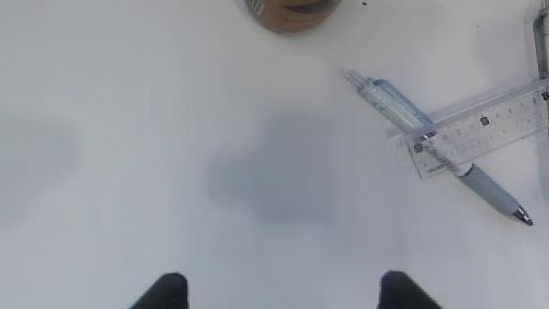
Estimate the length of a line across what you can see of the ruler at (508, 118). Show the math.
Real span ≈ 3.1 cm
Edge pixels: (499, 95), (518, 140)
Span in pixels = √((518 − 499)² + (140 − 95)²) = 49 px
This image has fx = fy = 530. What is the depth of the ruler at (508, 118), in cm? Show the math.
Depth = focal length × real span ÷ span in pixels = 530 × 3.1 ÷ 49 = 33.5 cm
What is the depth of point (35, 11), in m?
0.28
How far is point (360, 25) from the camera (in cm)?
33.0
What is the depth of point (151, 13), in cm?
29.8
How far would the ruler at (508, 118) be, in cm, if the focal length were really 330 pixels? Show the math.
Depth = focal length × real span ÷ span in pixels = 330 × 3.1 ÷ 49 = 20.9 cm
